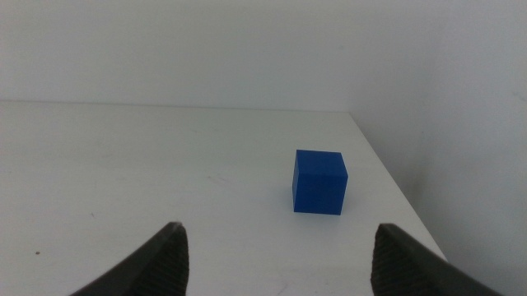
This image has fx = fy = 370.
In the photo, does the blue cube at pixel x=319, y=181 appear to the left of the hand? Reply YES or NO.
NO

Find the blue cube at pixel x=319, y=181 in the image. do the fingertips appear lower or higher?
lower

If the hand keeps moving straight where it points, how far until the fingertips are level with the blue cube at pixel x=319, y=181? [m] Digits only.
0.237

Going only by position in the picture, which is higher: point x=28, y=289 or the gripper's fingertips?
the gripper's fingertips

